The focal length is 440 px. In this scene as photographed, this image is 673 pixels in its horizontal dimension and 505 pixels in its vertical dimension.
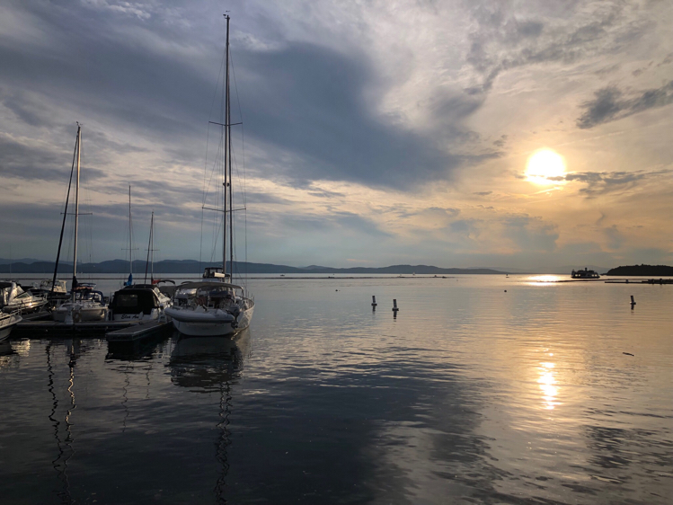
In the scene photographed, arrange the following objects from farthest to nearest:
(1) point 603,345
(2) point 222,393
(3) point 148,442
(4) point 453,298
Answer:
(4) point 453,298 > (1) point 603,345 > (2) point 222,393 > (3) point 148,442

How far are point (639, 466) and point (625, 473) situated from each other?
0.56 m

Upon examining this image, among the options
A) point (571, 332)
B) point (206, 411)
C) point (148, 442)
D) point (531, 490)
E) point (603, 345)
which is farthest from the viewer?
point (571, 332)

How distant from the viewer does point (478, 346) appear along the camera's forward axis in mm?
24098

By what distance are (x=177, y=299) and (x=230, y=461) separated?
22.6 meters

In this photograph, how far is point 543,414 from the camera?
39.1ft

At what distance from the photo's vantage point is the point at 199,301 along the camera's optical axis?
1170 inches

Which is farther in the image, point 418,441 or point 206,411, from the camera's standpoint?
point 206,411

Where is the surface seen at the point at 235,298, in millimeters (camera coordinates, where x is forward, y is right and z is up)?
(29927, -6878, -3189)

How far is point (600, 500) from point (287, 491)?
205 inches

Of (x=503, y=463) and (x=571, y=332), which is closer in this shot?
(x=503, y=463)

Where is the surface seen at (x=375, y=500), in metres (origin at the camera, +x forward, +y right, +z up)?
(7.28, 0.64, -4.12)

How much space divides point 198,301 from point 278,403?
18466 millimetres

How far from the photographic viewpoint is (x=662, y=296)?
241 feet

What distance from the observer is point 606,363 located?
19180mm

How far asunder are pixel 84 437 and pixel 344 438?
5.93 meters

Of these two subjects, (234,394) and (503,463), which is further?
(234,394)

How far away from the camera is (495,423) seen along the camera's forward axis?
36.5 ft

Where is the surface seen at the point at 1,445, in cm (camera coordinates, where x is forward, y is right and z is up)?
(937, -718, -414)

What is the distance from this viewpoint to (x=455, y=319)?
39194mm

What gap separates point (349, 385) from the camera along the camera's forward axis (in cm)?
1529

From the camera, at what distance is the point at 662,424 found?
11013 millimetres

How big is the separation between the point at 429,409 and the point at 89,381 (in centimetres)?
1205
